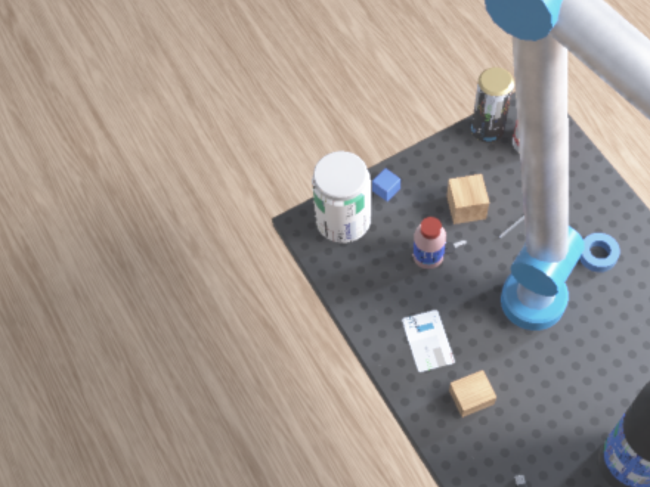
Query: How far are the card at pixel (x=427, y=341) and the jar at pixel (x=341, y=197) from each other? (Unit: meters)
Result: 0.25m
Query: How far are the cube at pixel (x=386, y=185) and the surface at (x=536, y=297) from each other? (Unit: meters)
Result: 0.30m
Query: How far are the surface at (x=550, y=76) and the surface at (x=305, y=161) from each other? (Unit: meters)
Result: 1.63m
Query: How far are the surface at (x=291, y=182) and the surface at (x=643, y=267) from each other? (Unit: meters)
Result: 1.25m
Query: How far are the surface at (x=482, y=62) and the surface at (x=349, y=323) from each other? (Unit: meters)
Result: 1.46m
Query: Depth estimate for the jar at pixel (x=341, y=197), please. (Unit: meters)
Result: 1.41m
Query: Please tell me the depth of the surface at (x=550, y=76) as seen from the camera. (Unit: meters)
Result: 1.01m
Query: From where this photo was taken, how far away is the surface at (x=643, y=267)? (Unit: meters)
Result: 1.48m
